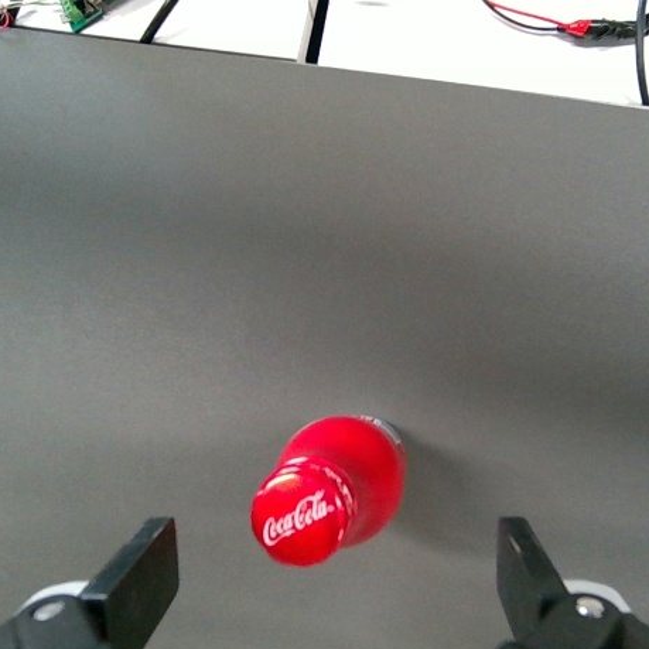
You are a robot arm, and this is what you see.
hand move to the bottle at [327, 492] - 0.1 centimeters to the left; 1.3 centimeters up; 0.6 centimeters back
